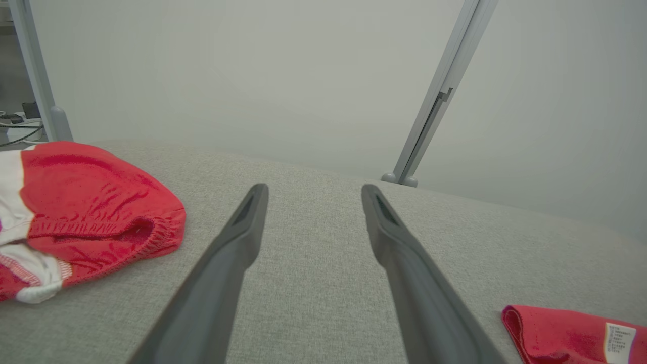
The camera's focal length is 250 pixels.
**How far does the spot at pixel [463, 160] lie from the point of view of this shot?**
Roughly 70.4 centimetres.

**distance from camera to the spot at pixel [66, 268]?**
Roughly 18.1 centimetres.

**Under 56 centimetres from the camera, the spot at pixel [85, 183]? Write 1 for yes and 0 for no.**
1

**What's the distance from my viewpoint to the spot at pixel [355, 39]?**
Roughly 55.8 centimetres.

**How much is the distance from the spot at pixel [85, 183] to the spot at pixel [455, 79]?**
Roughly 71.1 centimetres.

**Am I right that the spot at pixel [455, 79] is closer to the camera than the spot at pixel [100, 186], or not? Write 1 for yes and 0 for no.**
0

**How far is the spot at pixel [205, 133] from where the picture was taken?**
Roughly 69.4 centimetres.

